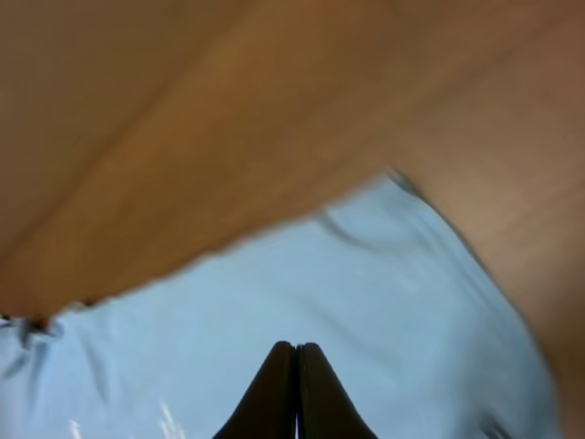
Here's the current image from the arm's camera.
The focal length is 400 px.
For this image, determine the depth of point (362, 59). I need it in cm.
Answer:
Depth: 26.9 cm.
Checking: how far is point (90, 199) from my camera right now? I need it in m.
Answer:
Its depth is about 0.410 m.
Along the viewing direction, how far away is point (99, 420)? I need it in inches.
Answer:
Looks like 14.0 in.
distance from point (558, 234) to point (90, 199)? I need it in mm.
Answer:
Around 405 mm, point to point.
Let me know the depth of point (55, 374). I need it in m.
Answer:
Its depth is about 0.400 m.
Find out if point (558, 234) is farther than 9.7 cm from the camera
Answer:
Yes
